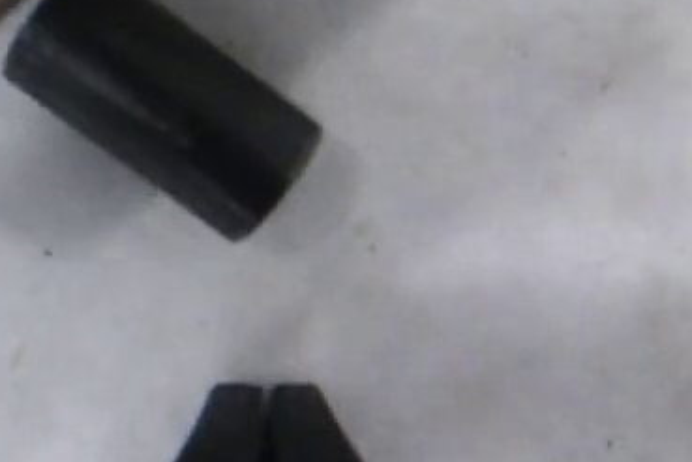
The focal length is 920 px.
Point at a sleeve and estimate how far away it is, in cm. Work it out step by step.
Location: (164, 96)
Opposite edges: (37, 7), (285, 192)
Apparent span = sqrt((285 - 37)^2 + (192 - 7)^2) = 309 px
True span ≈ 3.4 cm
Distance from the camera = focal length * true span / apparent span = 920 * 3.4 / 309 = 10.1 cm
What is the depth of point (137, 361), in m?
0.120
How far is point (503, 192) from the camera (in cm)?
12.0
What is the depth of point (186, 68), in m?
0.103
